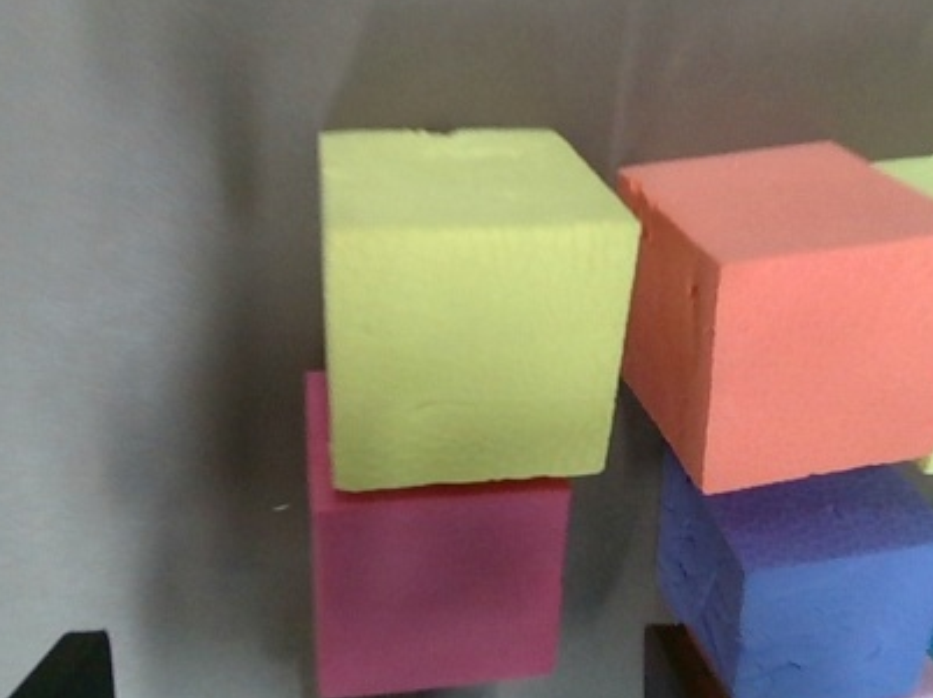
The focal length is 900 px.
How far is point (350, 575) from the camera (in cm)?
19.8
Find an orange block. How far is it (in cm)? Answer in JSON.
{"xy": [801, 285], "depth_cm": 18.0}
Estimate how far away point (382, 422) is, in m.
0.179
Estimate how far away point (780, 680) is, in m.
0.244
